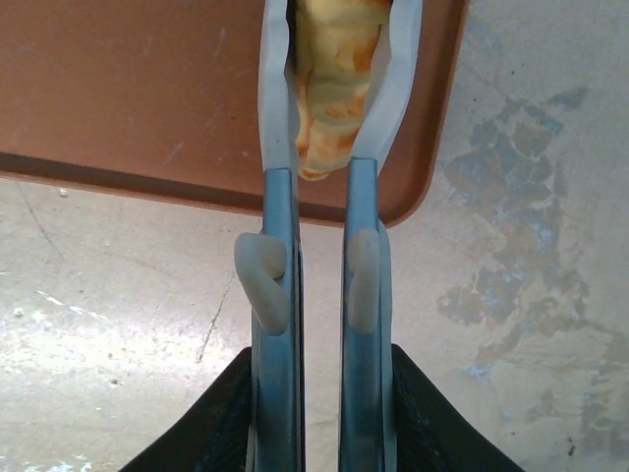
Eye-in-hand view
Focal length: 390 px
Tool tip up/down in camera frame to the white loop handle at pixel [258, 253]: Up
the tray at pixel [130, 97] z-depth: 0.173 m
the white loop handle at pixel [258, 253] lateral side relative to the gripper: Left
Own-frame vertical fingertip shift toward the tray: Up
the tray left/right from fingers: Left 0.087 m
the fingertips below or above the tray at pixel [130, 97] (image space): Below
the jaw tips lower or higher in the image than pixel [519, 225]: Lower
